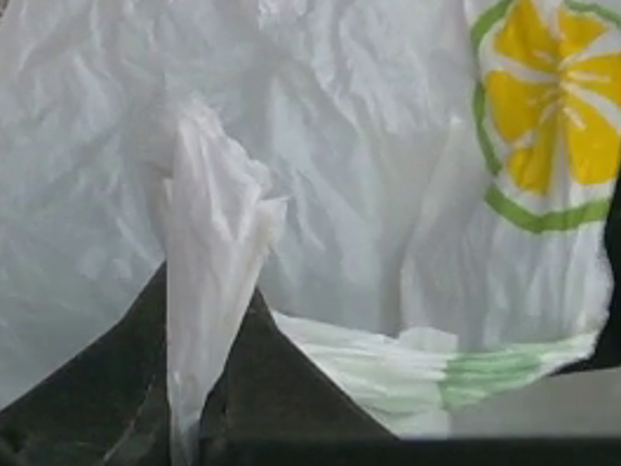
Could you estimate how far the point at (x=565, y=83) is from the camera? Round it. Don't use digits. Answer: twenty-two centimetres
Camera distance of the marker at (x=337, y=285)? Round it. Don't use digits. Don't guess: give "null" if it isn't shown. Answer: null
